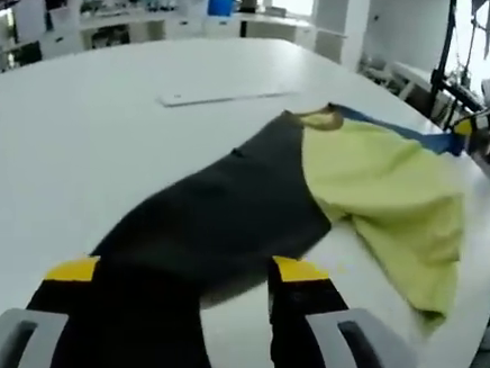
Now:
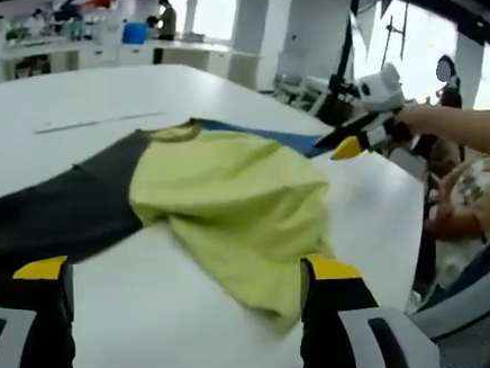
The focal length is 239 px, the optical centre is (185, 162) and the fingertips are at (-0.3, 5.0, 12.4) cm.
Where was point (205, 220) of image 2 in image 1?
[382, 223]
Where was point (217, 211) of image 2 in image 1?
[394, 215]
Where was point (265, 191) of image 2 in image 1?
[429, 198]
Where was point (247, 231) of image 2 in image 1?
[413, 236]
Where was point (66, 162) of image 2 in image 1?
[218, 145]
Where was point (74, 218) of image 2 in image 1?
[262, 219]
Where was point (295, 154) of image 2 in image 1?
[437, 157]
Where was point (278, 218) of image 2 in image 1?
[437, 226]
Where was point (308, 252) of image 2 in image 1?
[454, 259]
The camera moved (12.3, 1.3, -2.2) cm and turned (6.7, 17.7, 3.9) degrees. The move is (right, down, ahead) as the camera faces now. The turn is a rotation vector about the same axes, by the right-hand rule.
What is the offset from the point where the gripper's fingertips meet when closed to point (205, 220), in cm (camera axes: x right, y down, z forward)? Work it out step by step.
Match in image 1: (382, 223)
Lens distortion: too large to triangulate
Depth by eye ~ 24.1 cm
Right of the camera = (x - centre x) * depth / focal length = (205 - 185) * 24.1 / 239 = 2.0 cm
Down from the camera = (y - centre y) * depth / focal length = (220 - 162) * 24.1 / 239 = 5.8 cm
From the fingertips = (right, down, depth) - fingertips = (2.0, 5.8, 24.1) - (-0.3, 5.0, 12.4) = (2.3, 0.8, 11.7) cm
Would closing now pinch that exact spot? no
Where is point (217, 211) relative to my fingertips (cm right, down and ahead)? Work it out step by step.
Match in image 1: (394, 215)
Lens distortion: too large to triangulate
Depth by eye ~ 23.6 cm
Right of the camera = (x - centre x) * depth / focal length = (217 - 185) * 23.6 / 239 = 3.2 cm
Down from the camera = (y - centre y) * depth / focal length = (211 - 162) * 23.6 / 239 = 4.8 cm
From the fingertips = (right, down, depth) - fingertips = (3.2, 4.8, 23.6) - (-0.3, 5.0, 12.4) = (3.5, -0.2, 11.2) cm
Would closing now pinch that exact spot? no
